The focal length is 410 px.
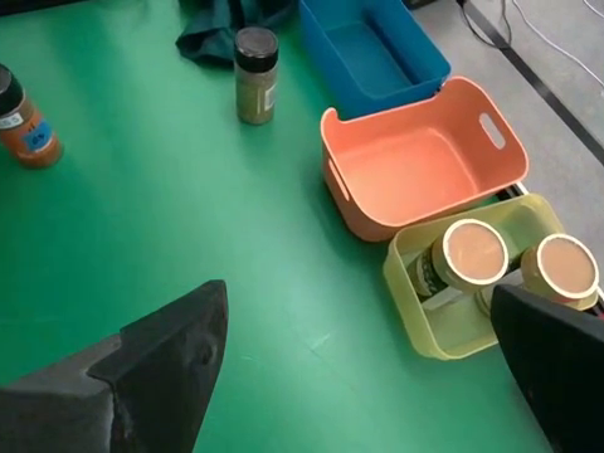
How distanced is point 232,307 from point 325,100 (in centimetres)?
28.9

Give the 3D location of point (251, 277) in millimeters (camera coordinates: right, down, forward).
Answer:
(-51, 52, 420)

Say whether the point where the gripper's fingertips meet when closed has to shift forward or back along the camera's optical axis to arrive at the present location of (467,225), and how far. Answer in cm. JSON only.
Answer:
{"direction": "forward", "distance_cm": 23.5}

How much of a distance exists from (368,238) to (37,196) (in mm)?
341

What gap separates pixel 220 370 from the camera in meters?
0.381

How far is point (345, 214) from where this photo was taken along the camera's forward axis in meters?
0.431

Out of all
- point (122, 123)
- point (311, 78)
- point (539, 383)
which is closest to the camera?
point (539, 383)

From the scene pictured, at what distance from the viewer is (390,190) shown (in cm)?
47.5

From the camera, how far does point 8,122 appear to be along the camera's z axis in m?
0.377

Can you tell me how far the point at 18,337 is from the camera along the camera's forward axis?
37.3 cm

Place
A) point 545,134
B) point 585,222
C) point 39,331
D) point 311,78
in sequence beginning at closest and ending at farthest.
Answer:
point 39,331
point 311,78
point 585,222
point 545,134

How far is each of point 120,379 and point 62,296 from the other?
1.273 ft

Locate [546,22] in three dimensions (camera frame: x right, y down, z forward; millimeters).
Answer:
(1271, -1063, 2023)

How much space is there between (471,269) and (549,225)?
0.165 meters

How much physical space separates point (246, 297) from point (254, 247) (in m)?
0.055

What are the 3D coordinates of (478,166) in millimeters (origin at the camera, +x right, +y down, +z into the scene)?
(216, -73, 484)

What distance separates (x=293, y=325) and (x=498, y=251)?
203 mm

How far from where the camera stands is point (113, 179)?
44.7 cm

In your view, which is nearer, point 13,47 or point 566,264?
point 566,264

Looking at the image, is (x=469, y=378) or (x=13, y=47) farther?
(x=13, y=47)

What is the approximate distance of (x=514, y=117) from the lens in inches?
67.30

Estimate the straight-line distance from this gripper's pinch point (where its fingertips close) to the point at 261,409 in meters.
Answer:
0.305

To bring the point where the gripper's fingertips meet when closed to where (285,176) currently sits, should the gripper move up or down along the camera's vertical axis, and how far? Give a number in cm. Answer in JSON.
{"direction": "up", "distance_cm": 7.6}

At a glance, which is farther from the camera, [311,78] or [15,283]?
[311,78]

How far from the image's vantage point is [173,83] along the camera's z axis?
1.671 feet

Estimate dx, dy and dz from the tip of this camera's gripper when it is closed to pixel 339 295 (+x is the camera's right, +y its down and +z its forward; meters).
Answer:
(0.022, 0.053, 0.315)

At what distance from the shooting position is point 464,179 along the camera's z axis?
49.3 cm
